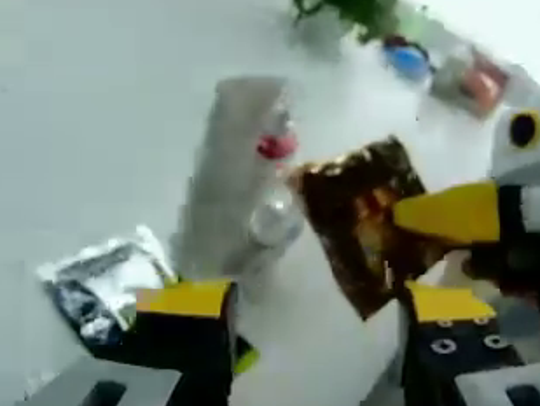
Checking: how far is the silver sachet at [103, 279] from pixel [273, 268]? 16.7 cm
Distance, pixel [74, 118] to pixel [123, 188]? 12.6 cm
quick check: the silver sachet at [103, 279] or pixel [123, 188] closer to cam? The silver sachet at [103, 279]
Is pixel [74, 118] more distant from the camera than 30 cm? Yes
For this image, is pixel [437, 30] less than 89 cm away from the camera? No
depth of pixel [60, 207] 31.8 cm
Is distance camera to pixel [63, 30] smaller than 100 cm? Yes
Where along the depth axis is pixel [273, 268], counting from the camera? 37.6 cm
